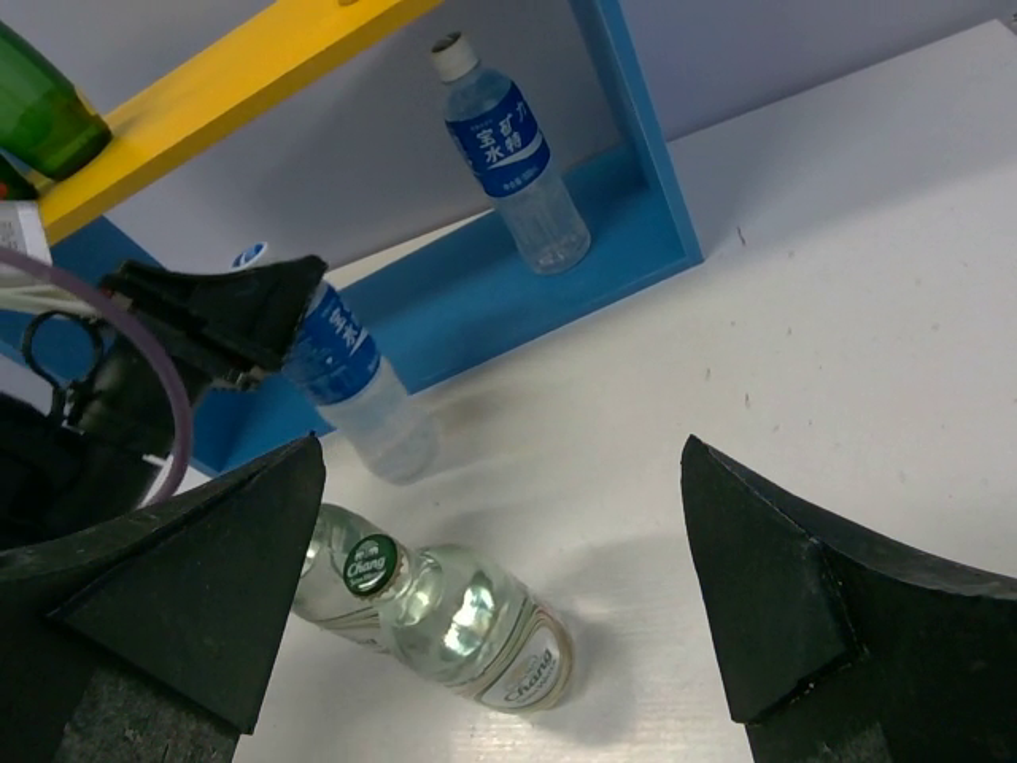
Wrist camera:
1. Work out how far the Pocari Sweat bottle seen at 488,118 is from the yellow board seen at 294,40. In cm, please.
13.6cm.
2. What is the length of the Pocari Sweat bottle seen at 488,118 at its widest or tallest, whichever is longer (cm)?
20.8cm.
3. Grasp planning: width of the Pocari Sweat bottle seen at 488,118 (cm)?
6.0cm.
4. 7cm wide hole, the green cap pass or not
Yes.
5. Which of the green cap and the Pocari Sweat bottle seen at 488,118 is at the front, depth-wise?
The green cap.
